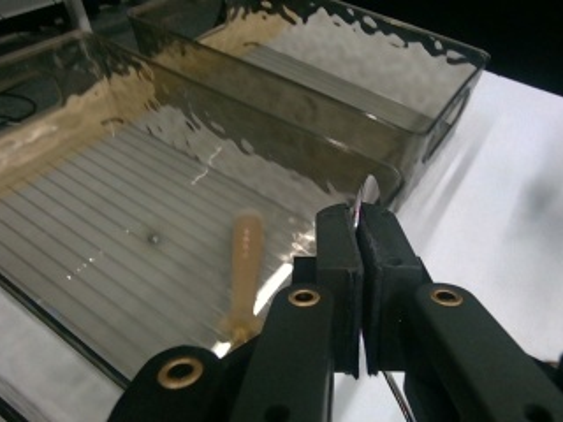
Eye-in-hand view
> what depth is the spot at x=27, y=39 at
166.2 centimetres
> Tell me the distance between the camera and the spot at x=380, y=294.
7.7 centimetres
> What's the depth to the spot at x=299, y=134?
22.7 centimetres
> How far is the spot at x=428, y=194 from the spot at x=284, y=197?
11.7 centimetres
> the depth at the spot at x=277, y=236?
26.4 centimetres
